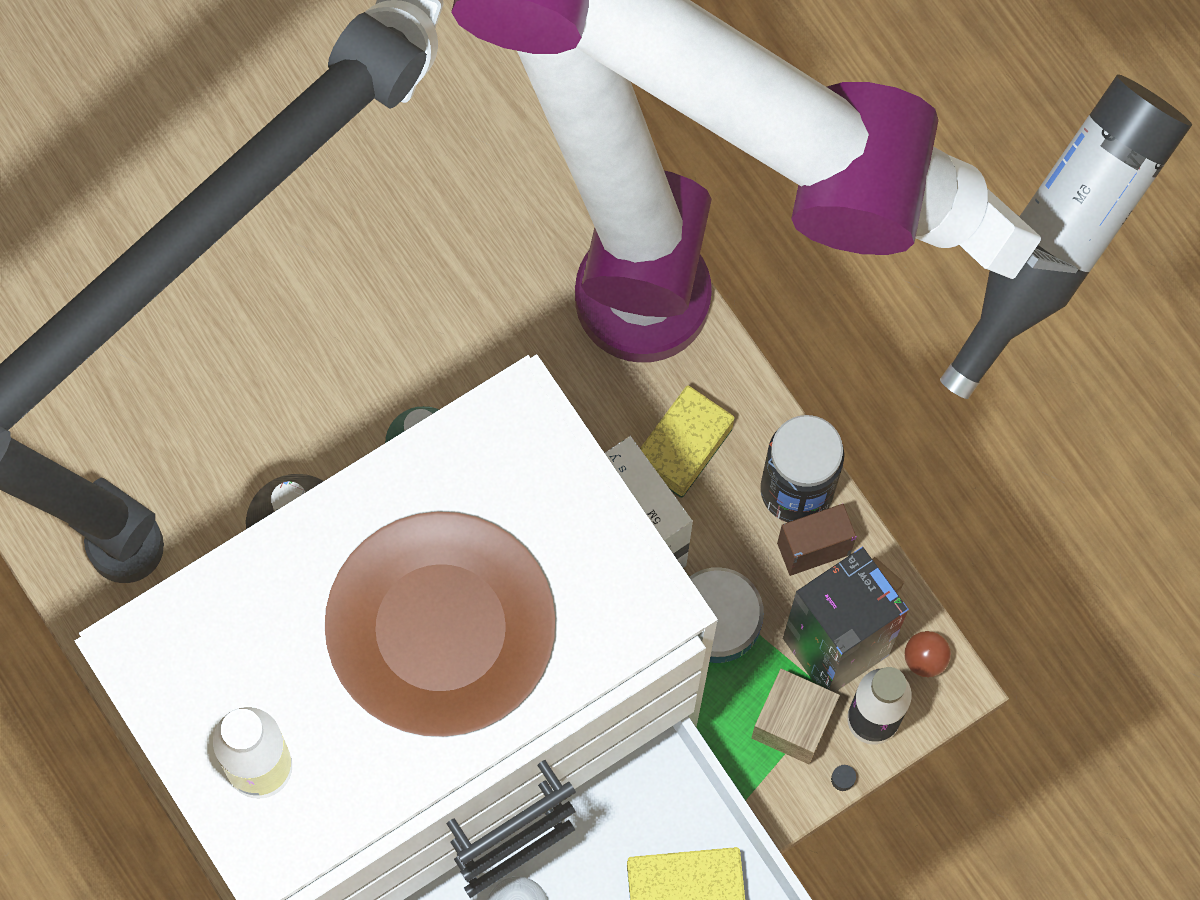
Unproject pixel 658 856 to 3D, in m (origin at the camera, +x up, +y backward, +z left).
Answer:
(-0.355, -2.851, -0.051)

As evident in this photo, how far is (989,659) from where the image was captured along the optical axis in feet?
13.052

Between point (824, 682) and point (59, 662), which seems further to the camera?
point (59, 662)

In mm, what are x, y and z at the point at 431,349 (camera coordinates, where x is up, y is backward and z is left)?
(96, -3123, 161)

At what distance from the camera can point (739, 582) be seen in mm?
3026

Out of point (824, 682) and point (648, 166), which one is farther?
point (824, 682)

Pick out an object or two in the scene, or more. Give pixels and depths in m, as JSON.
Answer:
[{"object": "cap", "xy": [843, 777], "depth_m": 2.996}, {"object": "plate", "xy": [439, 624], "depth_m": 2.571}]

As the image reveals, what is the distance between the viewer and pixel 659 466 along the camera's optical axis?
3.051m

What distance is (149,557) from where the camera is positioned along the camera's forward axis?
3028mm

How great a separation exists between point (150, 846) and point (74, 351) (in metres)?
1.524

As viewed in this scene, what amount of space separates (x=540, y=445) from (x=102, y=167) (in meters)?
0.755

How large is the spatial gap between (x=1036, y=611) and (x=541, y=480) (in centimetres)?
151.4

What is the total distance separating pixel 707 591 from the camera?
302.4cm

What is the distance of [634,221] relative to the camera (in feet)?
9.319

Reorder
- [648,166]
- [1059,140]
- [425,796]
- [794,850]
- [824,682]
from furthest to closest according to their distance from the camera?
[1059,140] > [794,850] > [824,682] > [648,166] > [425,796]

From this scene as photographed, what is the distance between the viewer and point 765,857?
2861 millimetres

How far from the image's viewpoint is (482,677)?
100.74 inches

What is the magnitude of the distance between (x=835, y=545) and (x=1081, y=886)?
3.466 ft
